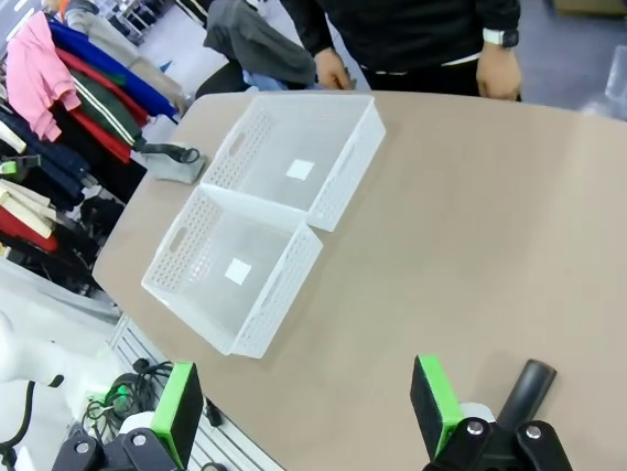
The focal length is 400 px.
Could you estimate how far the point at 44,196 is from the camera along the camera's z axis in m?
1.688

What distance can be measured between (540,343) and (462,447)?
1.161 ft

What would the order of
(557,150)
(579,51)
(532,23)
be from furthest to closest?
(532,23) > (579,51) > (557,150)

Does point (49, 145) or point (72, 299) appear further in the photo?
point (72, 299)

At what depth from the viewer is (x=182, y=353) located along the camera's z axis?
0.646 metres

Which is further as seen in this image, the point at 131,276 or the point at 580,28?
the point at 580,28

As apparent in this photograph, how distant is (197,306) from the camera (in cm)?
67.7

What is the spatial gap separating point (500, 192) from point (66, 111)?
1877 mm

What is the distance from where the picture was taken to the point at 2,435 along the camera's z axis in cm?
137.2

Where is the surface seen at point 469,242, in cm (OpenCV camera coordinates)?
(19.3, 0.7, 46.9)

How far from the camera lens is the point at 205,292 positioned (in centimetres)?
68.0

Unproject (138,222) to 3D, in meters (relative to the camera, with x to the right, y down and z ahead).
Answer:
(-0.442, -0.037, 0.949)

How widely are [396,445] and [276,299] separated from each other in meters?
0.247

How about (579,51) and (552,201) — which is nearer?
(552,201)

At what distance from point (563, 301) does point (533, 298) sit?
0.116 ft

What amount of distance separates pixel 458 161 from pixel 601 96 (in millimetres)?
1401

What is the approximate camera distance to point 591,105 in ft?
4.415

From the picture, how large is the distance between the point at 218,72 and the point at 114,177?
0.929 meters

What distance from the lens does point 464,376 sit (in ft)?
1.305

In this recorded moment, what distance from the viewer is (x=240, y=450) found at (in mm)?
654

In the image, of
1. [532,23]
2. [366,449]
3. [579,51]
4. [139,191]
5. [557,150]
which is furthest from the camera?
[532,23]

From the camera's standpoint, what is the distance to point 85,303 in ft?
7.250

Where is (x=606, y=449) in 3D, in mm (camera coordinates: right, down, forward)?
(292, 204, 276)
